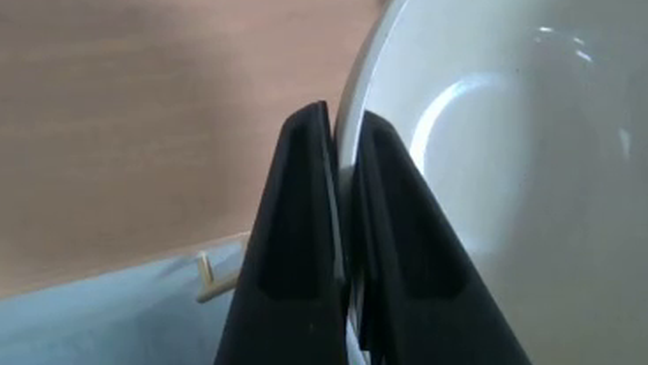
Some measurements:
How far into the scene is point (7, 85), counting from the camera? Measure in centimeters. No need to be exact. 18cm
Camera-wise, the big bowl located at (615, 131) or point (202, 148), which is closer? the big bowl located at (615, 131)
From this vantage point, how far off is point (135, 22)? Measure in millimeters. 216mm
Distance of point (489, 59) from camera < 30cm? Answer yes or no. yes
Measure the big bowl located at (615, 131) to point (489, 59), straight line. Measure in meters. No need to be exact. 0.04m
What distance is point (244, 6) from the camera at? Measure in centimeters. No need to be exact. 25cm
